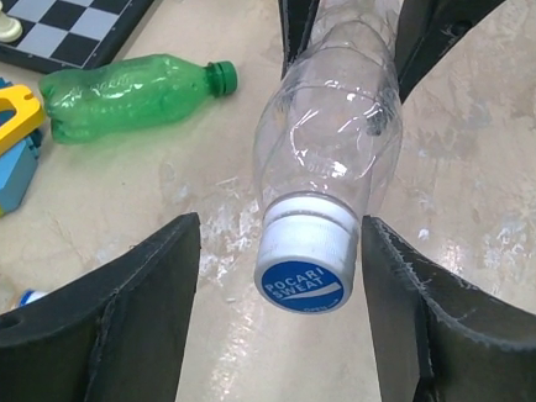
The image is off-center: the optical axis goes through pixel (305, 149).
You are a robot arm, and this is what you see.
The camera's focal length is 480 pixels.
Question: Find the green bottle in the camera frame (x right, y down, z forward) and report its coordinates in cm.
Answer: (-12.8, -4.9, 39.9)

